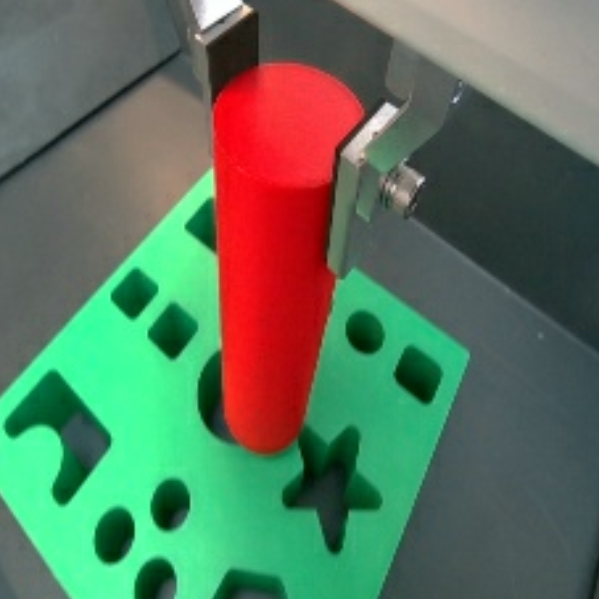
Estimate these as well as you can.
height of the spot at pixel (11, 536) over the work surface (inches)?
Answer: approximately 0.0 in
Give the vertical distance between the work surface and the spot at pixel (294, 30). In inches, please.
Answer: approximately 2.8 in
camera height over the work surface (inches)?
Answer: approximately 11.4 in
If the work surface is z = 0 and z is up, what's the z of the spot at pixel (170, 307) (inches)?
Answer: approximately 1.9 in
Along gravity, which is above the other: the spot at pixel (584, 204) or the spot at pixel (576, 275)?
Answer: the spot at pixel (584, 204)
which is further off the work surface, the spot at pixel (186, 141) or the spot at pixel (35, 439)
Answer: the spot at pixel (35, 439)
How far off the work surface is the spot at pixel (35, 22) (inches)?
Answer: approximately 2.6 in
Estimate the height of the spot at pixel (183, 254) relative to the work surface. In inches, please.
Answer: approximately 2.0 in
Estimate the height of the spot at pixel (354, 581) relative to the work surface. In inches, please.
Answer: approximately 2.0 in
